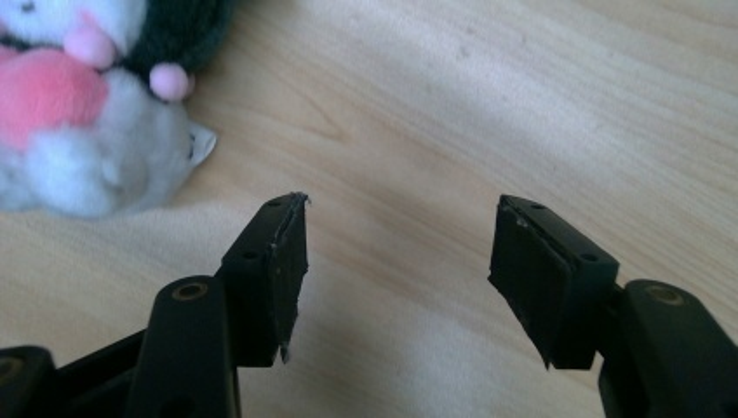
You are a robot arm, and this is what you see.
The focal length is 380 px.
In terms of depth, which comes first from the camera: the spot at column 693, row 61 or the spot at column 108, row 44? the spot at column 108, row 44
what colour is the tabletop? It's a light tan wood colour.
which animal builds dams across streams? Beavers build dams out of branches and mud.
Which is further into the scene, the plush toy at column 77, row 114 or the spot at column 409, row 202? the spot at column 409, row 202
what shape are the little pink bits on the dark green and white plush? small and round
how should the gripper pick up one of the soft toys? gentle squeeze around the body
